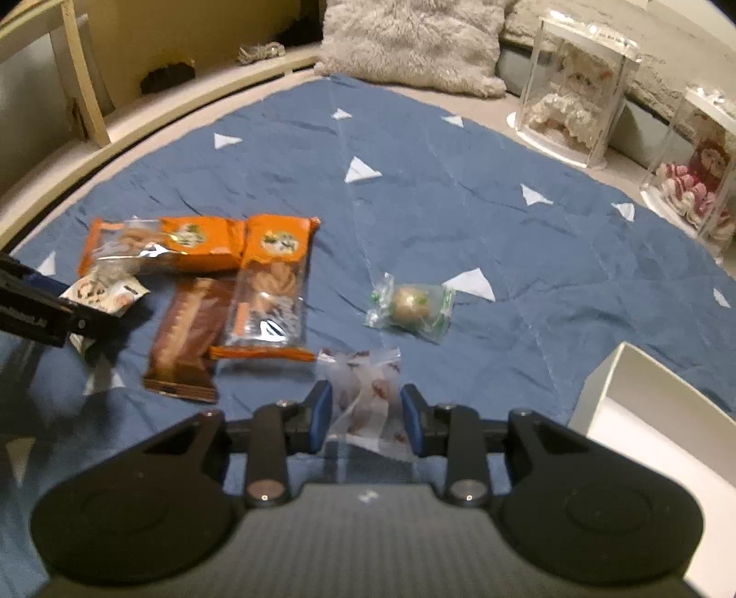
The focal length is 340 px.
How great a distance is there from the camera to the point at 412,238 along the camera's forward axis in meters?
0.28

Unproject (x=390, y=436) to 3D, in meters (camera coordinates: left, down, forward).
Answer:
(-0.009, 0.049, 0.130)

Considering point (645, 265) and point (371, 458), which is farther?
point (645, 265)

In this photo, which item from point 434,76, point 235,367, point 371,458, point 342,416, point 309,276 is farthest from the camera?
point 434,76

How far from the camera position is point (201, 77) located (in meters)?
0.49

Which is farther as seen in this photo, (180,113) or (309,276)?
(180,113)

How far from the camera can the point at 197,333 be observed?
0.20 meters

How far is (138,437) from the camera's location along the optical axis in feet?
0.55

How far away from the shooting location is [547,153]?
0.44m

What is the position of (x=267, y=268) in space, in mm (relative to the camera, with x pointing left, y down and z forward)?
(67, -29, 220)

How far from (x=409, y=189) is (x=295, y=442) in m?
0.28

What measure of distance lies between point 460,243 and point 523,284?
64 millimetres

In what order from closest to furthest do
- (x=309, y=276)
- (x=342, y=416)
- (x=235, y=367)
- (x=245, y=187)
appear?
(x=342, y=416) < (x=235, y=367) < (x=309, y=276) < (x=245, y=187)

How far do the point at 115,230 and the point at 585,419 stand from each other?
354mm

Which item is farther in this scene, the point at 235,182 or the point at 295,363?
the point at 235,182

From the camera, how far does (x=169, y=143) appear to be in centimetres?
34.3

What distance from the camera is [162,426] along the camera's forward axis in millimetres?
175

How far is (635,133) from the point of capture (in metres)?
0.44

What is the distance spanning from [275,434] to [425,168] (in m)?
0.33

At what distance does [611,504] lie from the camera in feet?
0.14

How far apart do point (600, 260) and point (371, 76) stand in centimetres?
48.4

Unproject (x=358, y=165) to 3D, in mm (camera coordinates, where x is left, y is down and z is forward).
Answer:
(10, -154, 334)

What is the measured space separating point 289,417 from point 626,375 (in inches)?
8.24
